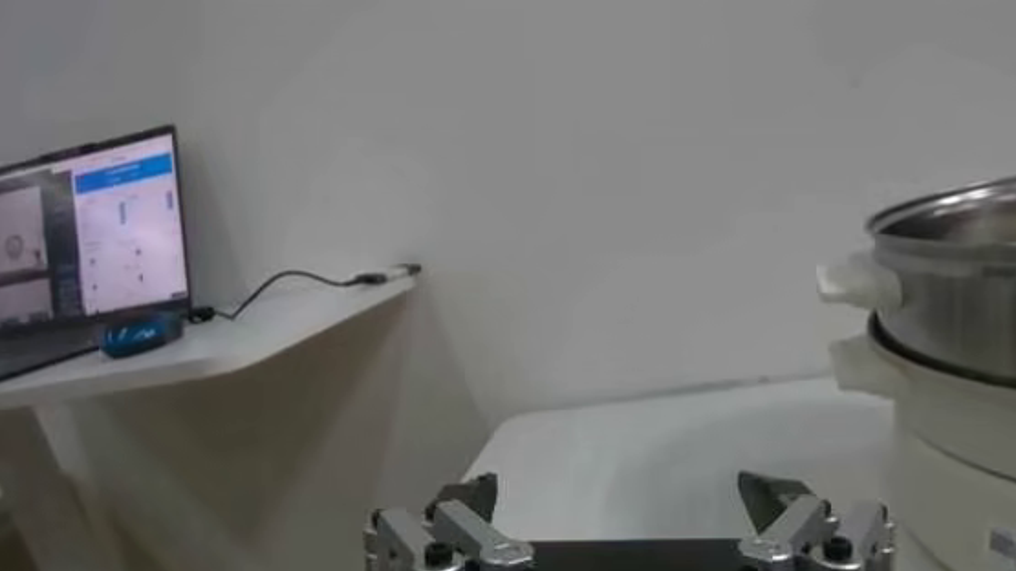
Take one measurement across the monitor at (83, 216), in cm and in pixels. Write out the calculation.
True span ≈ 22.2 cm
Edges: (75, 149), (97, 320)
Span in the image = √((97 − 75)² + (320 − 149)²) = 172 px
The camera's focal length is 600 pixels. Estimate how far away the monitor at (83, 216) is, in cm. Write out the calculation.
Depth = focal length × true span ÷ span in the image = 600 × 22.2 ÷ 172 = 77.4 cm
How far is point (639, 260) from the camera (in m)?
0.724
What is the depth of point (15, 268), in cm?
78.9
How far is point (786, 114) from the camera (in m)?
0.650
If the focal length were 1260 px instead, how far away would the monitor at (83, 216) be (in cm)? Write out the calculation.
Depth = focal length × true span ÷ span in the image = 1260 × 22.2 ÷ 172 = 162.6 cm
